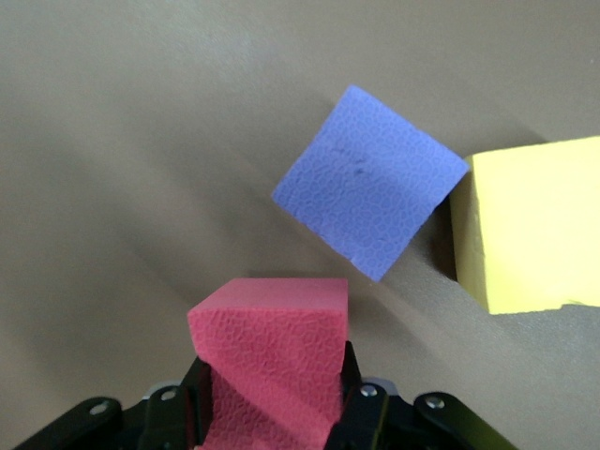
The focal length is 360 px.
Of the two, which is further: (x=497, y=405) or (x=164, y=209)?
(x=164, y=209)

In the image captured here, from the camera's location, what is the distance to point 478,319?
193mm

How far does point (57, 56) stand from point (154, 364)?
0.729 feet

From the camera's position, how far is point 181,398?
0.111 meters

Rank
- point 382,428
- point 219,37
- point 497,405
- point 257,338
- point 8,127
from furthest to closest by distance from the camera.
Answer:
point 8,127 → point 219,37 → point 497,405 → point 257,338 → point 382,428

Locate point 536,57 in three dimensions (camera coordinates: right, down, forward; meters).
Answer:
(0.120, -0.086, 0.183)

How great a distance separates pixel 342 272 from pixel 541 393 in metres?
0.120

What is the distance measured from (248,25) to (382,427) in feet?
0.722

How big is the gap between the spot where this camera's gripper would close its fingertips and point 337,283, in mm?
46

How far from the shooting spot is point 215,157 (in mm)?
225

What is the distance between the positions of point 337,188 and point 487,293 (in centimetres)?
7.2

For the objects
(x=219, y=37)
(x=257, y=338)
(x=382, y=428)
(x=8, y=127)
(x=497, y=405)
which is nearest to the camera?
(x=382, y=428)

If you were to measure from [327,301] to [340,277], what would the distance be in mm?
68

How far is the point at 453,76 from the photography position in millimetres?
192

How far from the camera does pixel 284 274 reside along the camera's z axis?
21.7cm

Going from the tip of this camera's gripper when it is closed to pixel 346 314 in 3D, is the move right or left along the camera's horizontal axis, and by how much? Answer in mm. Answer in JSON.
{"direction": "right", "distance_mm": 27}

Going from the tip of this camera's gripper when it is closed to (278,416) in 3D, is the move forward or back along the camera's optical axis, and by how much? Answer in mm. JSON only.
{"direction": "back", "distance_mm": 29}

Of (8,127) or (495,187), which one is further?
(8,127)

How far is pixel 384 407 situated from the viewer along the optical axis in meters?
0.107

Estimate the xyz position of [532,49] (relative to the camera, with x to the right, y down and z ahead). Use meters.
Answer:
(0.117, -0.091, 0.183)

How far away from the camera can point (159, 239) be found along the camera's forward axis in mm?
236

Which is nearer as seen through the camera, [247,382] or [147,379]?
[247,382]

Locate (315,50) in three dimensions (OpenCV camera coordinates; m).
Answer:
(0.008, -0.102, 0.209)

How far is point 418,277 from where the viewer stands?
200 mm

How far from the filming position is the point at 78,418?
101mm

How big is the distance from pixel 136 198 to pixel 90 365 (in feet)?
0.402

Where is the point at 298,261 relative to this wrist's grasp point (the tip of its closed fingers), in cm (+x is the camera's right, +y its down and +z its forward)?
(0.9, -3.9, 5.1)
